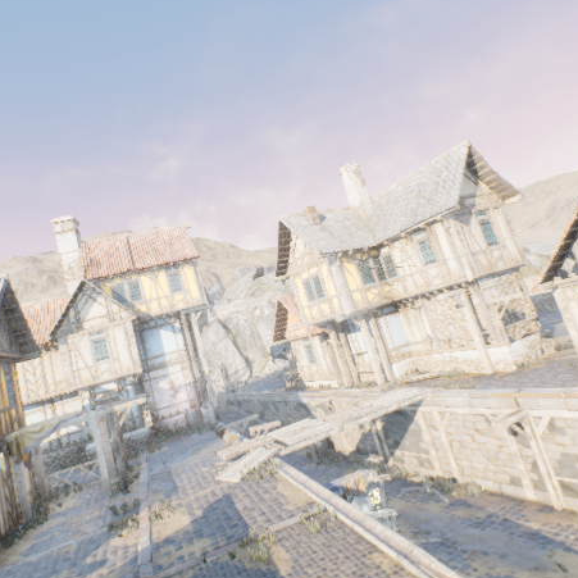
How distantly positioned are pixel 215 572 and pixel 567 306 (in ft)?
47.8

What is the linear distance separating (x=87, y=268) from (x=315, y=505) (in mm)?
19669

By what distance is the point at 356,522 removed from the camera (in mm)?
8527

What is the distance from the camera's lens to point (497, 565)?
463 inches

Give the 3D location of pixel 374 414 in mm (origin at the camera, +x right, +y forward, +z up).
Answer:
(3133, 16223, -4709)

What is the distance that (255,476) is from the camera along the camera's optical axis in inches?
492

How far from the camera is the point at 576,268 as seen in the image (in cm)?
1535

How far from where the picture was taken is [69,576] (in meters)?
9.15

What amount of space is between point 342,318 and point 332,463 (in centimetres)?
767

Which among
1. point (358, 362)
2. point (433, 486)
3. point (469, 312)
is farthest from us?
point (358, 362)

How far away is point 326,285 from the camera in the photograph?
21.4 metres

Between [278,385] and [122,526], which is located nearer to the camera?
[122,526]

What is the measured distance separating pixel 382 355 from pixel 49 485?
16.5 m

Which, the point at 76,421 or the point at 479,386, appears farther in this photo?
the point at 479,386

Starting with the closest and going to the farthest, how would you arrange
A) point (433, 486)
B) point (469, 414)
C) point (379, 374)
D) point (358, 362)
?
point (469, 414)
point (433, 486)
point (379, 374)
point (358, 362)

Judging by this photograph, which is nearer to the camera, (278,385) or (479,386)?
(479,386)

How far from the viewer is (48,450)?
73.5 ft

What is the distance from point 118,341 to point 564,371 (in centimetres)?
2067

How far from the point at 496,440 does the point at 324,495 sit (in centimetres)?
803

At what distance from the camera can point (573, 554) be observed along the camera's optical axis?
1160 centimetres

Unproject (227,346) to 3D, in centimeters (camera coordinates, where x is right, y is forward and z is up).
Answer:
(-949, 6130, -857)

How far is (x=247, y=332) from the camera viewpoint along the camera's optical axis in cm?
6253

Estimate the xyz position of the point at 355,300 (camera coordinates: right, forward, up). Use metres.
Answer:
(3.17, 20.84, -0.53)
